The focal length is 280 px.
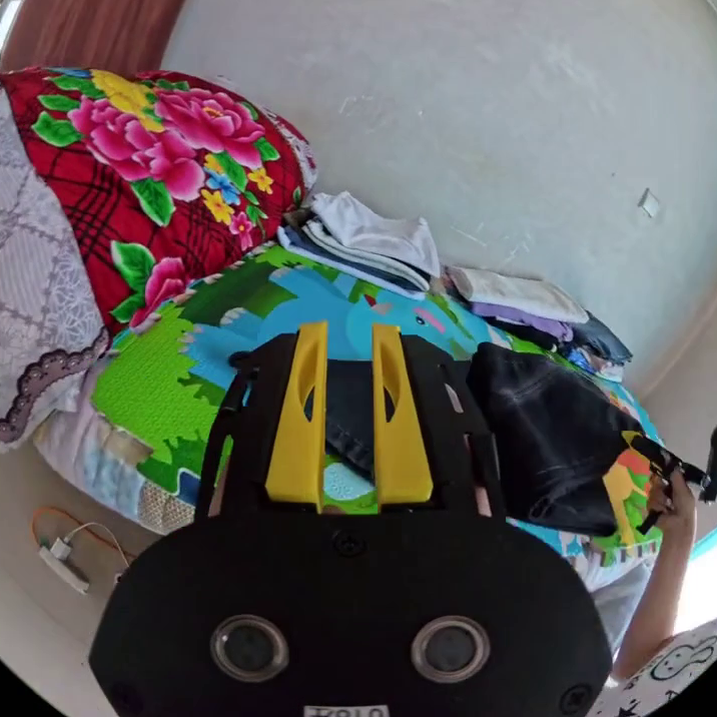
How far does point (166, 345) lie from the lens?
33.3 cm

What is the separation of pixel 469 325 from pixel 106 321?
0.802 m

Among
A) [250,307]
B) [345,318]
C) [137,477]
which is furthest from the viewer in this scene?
[345,318]

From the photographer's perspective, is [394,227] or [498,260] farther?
[498,260]

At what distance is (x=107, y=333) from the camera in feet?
0.831

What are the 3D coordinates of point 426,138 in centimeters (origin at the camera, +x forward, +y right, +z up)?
(81.0, 25.3, 79.0)

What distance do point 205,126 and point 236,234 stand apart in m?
0.325

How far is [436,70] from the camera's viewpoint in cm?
63.4

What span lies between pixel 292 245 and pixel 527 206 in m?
0.931

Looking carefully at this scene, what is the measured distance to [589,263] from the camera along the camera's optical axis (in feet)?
3.231

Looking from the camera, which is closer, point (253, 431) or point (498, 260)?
point (253, 431)

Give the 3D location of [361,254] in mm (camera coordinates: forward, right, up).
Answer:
(671, 7, 257)

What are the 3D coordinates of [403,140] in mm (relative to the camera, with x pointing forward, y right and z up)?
(827, 168, 787)

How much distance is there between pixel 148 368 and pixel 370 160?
1.004 m

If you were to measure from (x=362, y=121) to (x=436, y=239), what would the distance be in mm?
549

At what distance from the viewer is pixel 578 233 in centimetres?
91.6

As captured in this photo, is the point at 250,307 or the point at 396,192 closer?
the point at 250,307

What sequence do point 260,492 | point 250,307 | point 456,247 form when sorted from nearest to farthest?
point 260,492
point 250,307
point 456,247

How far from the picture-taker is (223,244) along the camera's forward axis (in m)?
0.442

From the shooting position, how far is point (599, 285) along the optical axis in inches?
40.69

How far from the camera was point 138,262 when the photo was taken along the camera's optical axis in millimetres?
272

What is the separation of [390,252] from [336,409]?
460 mm

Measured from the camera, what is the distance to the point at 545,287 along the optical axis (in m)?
0.992
